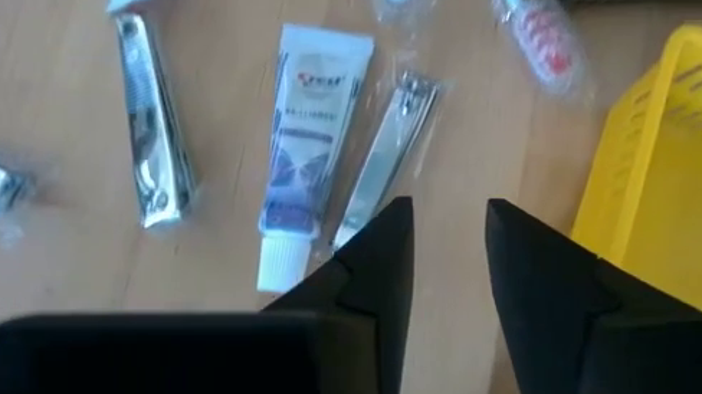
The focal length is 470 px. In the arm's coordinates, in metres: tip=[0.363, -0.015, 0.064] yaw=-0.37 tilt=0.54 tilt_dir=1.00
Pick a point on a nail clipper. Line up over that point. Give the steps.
Nail clipper: at (384, 156)
Spot straight below the gripper: (414, 218)
Gap right in the picture ≈ -0.012 m
Gap up in the picture ≈ 0.023 m
Picture right, in the arm's axes = (cos(yaw), sin(yaw)) = (cos(-0.37), sin(-0.37)) = (0.932, -0.362)
Picture up, in the arm's axes = (-sin(yaw), cos(yaw)) = (0.362, 0.932)
Move = gap right × picture right + gap up × picture up = -0.012 × (0.932, -0.362) + 0.023 × (0.362, 0.932) = (-0.003, 0.026) m
New position = tip + move = (0.363, -0.015) + (-0.003, 0.026) = (0.360, 0.011) m
Length of the move = √((-0.003)² + 0.026²) = 0.026 m
Already lined up (within 0.02 m)? 0.026 ≥ 0.02, so no
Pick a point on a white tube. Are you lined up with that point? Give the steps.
White tube: at (307, 135)
Spot straight below the gripper: (414, 218)
Gap right in the picture ≈ -0.041 m
Gap up in the picture ≈ 0.028 m
Picture right, in the arm's axes = (cos(yaw), sin(yaw)) = (cos(-0.37), sin(-0.37)) = (0.932, -0.362)
Picture up, in the arm's axes = (-sin(yaw), cos(yaw)) = (0.362, 0.932)
Move = gap right × picture right + gap up × picture up = -0.041 × (0.932, -0.362) + 0.028 × (0.362, 0.932) = (-0.028, 0.041) m
New position = tip + move = (0.363, -0.015) + (-0.028, 0.041) = (0.335, 0.026) m
Length of the move = √((-0.028)² + 0.041²) = 0.050 m
Lined up (within 0.02 m)? 0.050 ≥ 0.02, so no
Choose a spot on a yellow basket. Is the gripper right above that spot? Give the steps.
Yellow basket: at (701, 156)
Spot straight below the gripper: (414, 218)
Gap right in the picture ≈ 0.125 m
Gap up in the picture ≈ 0.027 m
Picture right, in the arm's axes = (cos(yaw), sin(yaw)) = (cos(-0.37), sin(-0.37)) = (0.932, -0.362)
Picture up, in the arm's axes = (-sin(yaw), cos(yaw)) = (0.362, 0.932)
Move = gap right × picture right + gap up × picture up = 0.125 × (0.932, -0.362) + 0.027 × (0.362, 0.932) = (0.126, -0.020) m
New position = tip + move = (0.363, -0.015) + (0.126, -0.020) = (0.489, -0.035) m
Length of the move = √(0.126² + (-0.020)²) = 0.128 m
Lined up (within 0.02 m)? 0.128 ≥ 0.02, so no
